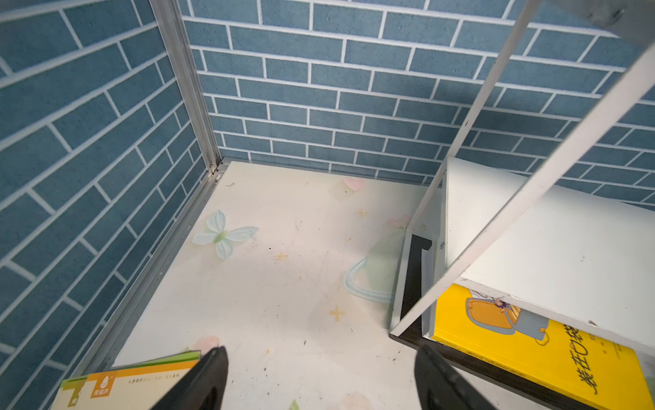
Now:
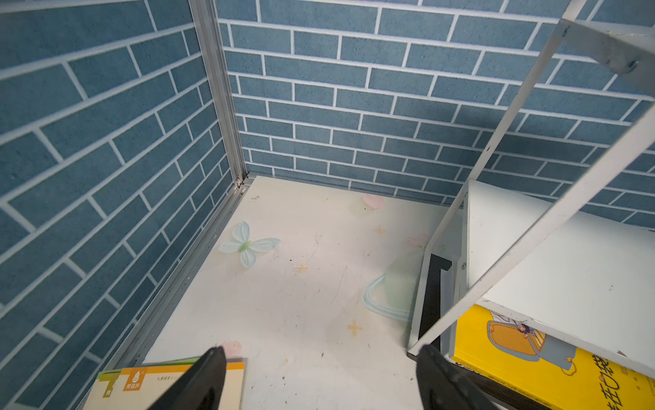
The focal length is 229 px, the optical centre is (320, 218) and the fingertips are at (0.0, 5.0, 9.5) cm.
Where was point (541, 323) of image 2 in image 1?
[518, 298]
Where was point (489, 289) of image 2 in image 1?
[467, 268]
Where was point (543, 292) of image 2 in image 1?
[519, 267]
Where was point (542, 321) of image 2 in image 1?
[518, 296]
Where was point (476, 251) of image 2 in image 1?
[454, 230]
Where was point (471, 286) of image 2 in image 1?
[449, 265]
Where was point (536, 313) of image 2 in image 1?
[513, 289]
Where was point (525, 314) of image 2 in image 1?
[502, 290]
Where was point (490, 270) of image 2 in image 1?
[468, 248]
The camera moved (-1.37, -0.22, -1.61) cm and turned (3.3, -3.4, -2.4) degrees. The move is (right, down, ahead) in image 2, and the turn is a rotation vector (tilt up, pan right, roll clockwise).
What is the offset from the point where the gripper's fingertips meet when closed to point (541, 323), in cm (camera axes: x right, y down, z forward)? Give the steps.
Same point in image 1: (518, 298)
Lens distortion: small
With the camera's turn undone = (518, 298) rotated by (-3.3, 3.4, 2.4) degrees = (544, 327)
Shift in y = 327 − 323 = 4 px, too small to triangulate
Depth ≈ 20.2 cm
Right of the camera ≈ 19.6 cm
Down from the camera ≈ 8.5 cm
From the fingertips = (right, down, depth) − fingertips = (19.6, 8.5, 20.2) − (0.0, 5.0, 9.5) = (19.6, 3.5, 10.7) cm
Between the fingers? no
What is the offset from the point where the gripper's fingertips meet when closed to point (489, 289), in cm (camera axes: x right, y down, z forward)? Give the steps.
Same point in image 1: (467, 268)
Lens distortion: small
With the camera's turn undone = (467, 268) rotated by (-3.3, 3.4, 2.4) degrees = (487, 291)
Shift in x = 487 − 489 = -2 px, too small to triangulate
Depth ≈ 20.1 cm
Right of the camera ≈ 14.9 cm
Down from the camera ≈ 5.8 cm
From the fingertips = (right, down, depth) − fingertips = (14.9, 5.8, 20.1) − (0.0, 5.0, 9.5) = (14.9, 0.8, 10.6) cm
Between the fingers? no
